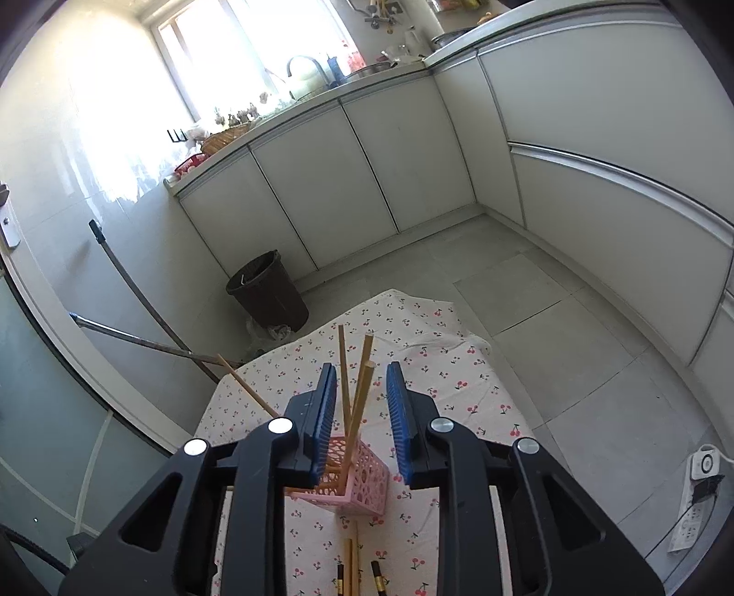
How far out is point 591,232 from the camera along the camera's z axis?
0.526 m

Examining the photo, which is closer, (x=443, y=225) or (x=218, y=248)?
(x=218, y=248)

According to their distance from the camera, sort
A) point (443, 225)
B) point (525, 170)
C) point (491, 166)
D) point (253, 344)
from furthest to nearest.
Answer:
point (443, 225)
point (253, 344)
point (491, 166)
point (525, 170)

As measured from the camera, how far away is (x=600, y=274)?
1.810 feet

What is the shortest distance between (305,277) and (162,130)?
1.125m

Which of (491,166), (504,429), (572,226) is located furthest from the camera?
(491,166)

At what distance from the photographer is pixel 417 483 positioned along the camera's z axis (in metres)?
0.065

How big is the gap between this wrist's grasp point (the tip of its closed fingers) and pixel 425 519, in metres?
0.247

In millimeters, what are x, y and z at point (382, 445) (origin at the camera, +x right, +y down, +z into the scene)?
(27, 193, 347)

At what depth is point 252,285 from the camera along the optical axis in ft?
3.183

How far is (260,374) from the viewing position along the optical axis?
22.42 inches

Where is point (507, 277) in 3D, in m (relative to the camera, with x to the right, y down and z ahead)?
(0.494, -0.088, 0.870)

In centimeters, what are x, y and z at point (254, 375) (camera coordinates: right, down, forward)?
(-23.6, 15.9, 57.5)

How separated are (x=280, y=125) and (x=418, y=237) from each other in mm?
791

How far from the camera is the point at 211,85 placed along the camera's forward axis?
1205mm

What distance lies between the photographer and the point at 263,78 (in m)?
1.232

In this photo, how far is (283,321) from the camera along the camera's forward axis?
3.587 feet

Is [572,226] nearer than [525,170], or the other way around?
[572,226]

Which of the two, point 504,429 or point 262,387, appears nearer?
point 504,429

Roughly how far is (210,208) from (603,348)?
58.30 inches

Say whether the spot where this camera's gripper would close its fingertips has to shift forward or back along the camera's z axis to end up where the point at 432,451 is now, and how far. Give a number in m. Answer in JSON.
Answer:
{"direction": "back", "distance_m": 0.058}

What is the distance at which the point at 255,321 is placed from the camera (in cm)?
111.6

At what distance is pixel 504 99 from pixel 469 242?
2.106ft

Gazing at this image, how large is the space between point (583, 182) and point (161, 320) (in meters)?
1.145

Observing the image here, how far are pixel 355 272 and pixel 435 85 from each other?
93.8cm

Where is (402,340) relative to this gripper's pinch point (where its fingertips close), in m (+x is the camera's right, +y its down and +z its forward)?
(0.067, 0.028, 0.349)

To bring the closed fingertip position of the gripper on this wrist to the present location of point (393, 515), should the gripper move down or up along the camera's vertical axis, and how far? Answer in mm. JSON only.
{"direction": "down", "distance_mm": 212}
